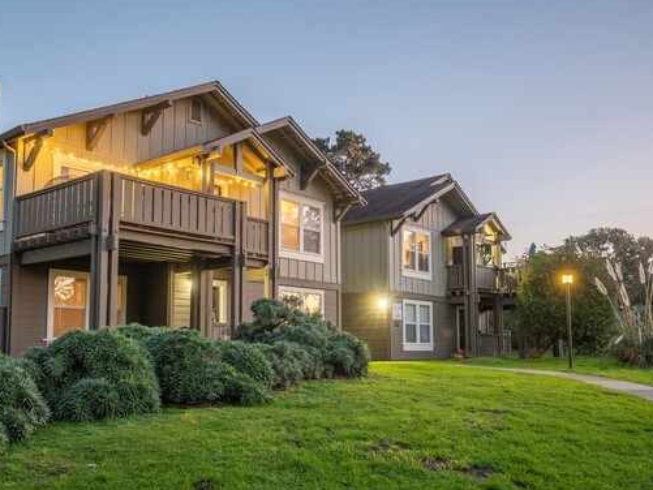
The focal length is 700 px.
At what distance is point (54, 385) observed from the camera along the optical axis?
7610mm

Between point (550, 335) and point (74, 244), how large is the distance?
17.2m

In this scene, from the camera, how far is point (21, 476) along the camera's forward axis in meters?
5.41

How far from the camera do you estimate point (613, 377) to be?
15.3 m

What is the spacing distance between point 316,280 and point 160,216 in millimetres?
7779

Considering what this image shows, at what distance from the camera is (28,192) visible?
14343 millimetres

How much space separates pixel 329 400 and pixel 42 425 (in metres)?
3.75

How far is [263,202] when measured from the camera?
18811 mm

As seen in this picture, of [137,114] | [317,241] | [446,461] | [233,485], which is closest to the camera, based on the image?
[233,485]

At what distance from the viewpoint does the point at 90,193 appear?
1276cm

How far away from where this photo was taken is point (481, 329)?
34925 mm

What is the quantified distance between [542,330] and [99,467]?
20847 millimetres

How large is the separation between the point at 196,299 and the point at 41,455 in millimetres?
10682

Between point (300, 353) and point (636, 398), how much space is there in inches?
212

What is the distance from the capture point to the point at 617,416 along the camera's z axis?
9.18m

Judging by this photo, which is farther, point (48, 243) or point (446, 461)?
point (48, 243)

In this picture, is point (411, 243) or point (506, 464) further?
point (411, 243)

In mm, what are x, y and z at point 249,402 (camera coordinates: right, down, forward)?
(-966, 1968, 8748)

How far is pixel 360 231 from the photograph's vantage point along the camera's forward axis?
25373mm

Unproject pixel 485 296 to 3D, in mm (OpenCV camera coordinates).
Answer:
(6341, 2052, 28312)

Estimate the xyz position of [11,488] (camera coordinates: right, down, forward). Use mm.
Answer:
(-2359, 1819, 5141)

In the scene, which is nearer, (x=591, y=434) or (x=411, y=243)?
(x=591, y=434)

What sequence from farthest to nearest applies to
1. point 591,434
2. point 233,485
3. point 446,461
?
point 591,434, point 446,461, point 233,485
